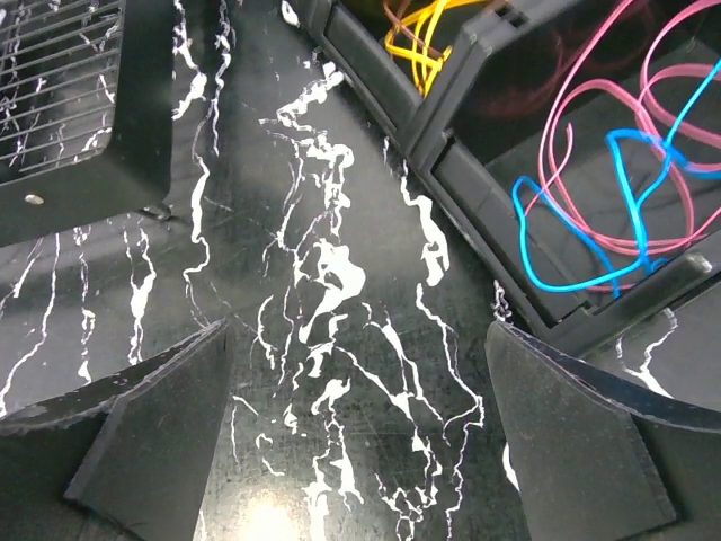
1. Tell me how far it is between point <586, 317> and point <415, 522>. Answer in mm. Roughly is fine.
My estimate is 114mm.
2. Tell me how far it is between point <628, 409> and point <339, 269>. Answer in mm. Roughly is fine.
My estimate is 180mm.
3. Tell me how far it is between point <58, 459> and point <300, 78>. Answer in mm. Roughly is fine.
My estimate is 288mm.
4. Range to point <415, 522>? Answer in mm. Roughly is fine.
Looks like 191mm.
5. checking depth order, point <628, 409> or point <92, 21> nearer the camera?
Point <628, 409>, it seems.
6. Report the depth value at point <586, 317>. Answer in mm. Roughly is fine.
Somewhere near 160mm.
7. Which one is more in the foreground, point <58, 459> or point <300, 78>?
It looks like point <58, 459> is nearer.
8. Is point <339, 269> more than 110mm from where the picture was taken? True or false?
True.
